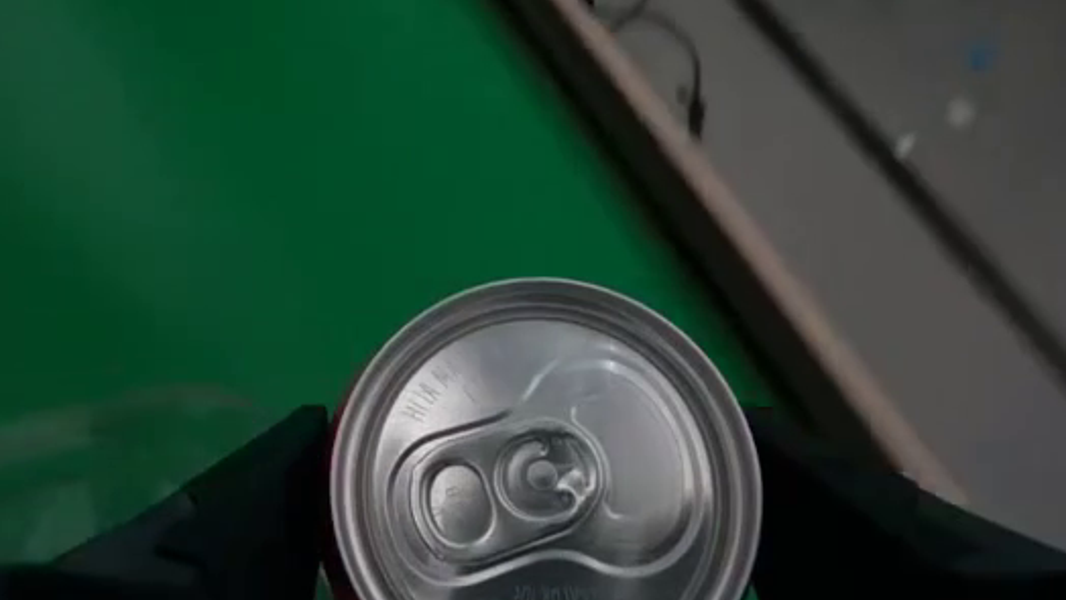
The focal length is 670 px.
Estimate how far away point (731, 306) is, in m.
0.285
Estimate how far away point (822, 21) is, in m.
1.378
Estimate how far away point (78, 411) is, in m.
0.259
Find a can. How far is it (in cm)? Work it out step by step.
Pixel: (544, 466)
Endpoints: (330, 480), (757, 480)
Size in the image = 757 - 330 = 427 px
Actual size ≈ 5.7 cm
Depth = focal length × actual size / size in the image = 670 × 5.7 / 427 = 8.9 cm
